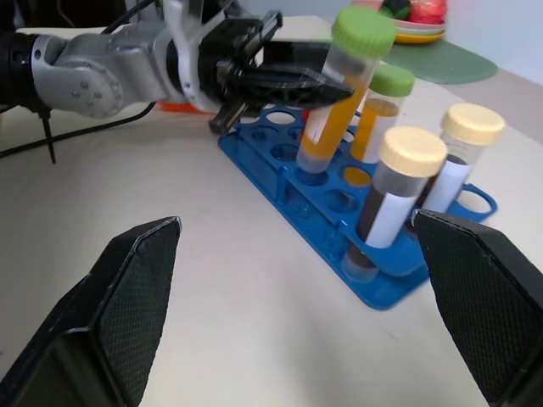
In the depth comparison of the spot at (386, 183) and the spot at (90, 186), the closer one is the spot at (386, 183).
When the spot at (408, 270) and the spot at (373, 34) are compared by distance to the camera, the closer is the spot at (373, 34).
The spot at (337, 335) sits 219 mm from the camera.
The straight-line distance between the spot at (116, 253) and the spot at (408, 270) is 185 mm.
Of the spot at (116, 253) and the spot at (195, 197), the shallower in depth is the spot at (116, 253).
